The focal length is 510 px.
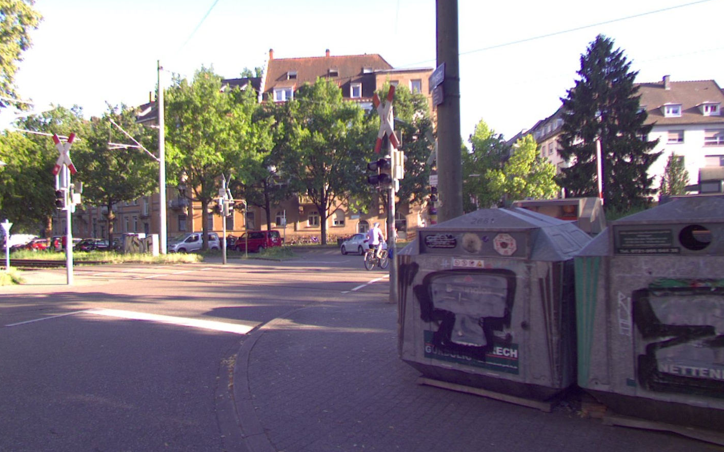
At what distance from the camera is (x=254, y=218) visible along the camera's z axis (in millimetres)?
60370

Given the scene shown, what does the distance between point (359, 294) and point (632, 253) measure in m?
9.28

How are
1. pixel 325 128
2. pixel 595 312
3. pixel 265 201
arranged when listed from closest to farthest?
pixel 595 312
pixel 325 128
pixel 265 201

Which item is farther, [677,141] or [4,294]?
[677,141]

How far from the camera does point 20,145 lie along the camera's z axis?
132ft

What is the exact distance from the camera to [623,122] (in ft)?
119

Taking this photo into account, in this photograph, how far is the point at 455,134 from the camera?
6.01 meters

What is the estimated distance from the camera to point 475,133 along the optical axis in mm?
81121

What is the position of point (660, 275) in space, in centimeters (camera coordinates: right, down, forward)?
(199, 32, 360)

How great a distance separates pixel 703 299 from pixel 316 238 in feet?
185

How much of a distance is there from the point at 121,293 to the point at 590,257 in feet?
39.4

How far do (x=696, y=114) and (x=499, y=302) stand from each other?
67275 millimetres

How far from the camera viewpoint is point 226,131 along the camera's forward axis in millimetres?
29626

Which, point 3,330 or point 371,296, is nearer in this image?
point 3,330

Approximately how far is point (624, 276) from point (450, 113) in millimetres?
2989

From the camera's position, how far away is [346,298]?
11.8 metres

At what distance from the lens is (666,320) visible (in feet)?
11.7

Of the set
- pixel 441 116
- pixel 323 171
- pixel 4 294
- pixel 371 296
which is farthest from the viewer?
pixel 323 171

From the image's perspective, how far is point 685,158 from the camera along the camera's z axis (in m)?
58.7

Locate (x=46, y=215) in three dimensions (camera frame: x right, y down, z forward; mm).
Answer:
(-25631, -845, 39670)

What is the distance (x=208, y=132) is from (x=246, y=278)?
678 inches

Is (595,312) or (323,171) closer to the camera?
(595,312)

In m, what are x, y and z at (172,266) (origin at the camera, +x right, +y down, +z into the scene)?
(-9.04, 1.87, 23.74)
